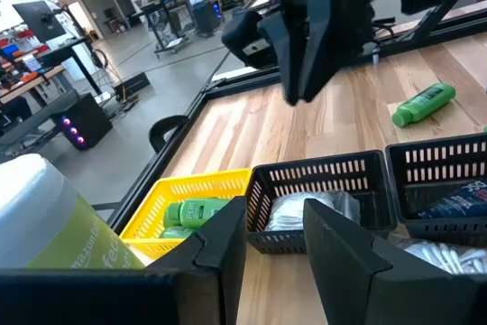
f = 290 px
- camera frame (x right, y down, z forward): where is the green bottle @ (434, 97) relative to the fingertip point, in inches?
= [10.0, -4.6, 12.2]
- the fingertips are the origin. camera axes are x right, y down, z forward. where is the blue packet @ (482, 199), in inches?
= [8.3, 0.5, 6.5]
